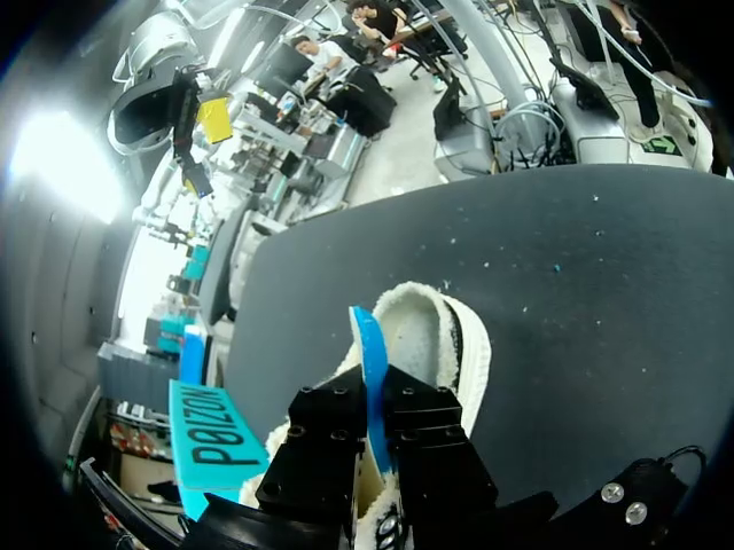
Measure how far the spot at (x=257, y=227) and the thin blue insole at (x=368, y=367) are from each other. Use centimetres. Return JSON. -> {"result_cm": 129.6}
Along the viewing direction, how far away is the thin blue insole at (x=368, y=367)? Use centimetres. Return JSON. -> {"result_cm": 9.3}
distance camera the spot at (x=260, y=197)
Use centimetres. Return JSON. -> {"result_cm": 273.6}
